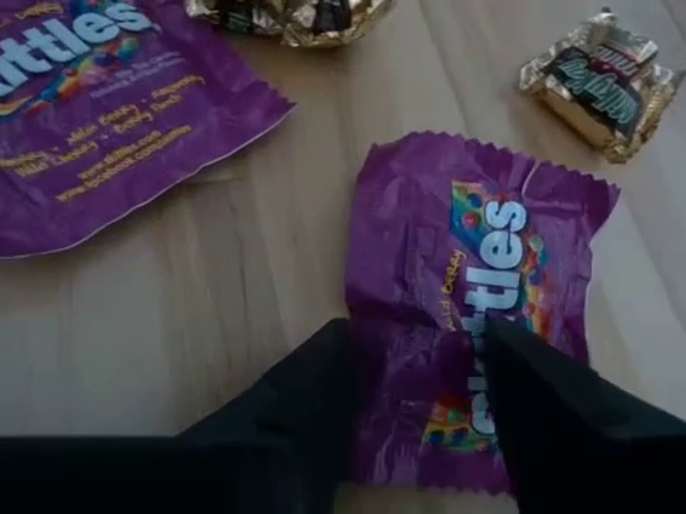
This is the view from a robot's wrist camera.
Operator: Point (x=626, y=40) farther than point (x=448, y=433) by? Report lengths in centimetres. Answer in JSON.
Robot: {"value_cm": 3.8}
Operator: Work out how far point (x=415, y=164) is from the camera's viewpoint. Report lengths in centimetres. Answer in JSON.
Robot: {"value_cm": 11.3}
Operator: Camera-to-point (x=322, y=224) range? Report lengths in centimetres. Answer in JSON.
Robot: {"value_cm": 12.1}
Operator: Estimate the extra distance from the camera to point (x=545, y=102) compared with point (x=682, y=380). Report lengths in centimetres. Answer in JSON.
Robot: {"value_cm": 2.3}
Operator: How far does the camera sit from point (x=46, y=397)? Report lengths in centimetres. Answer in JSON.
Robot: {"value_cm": 9.6}
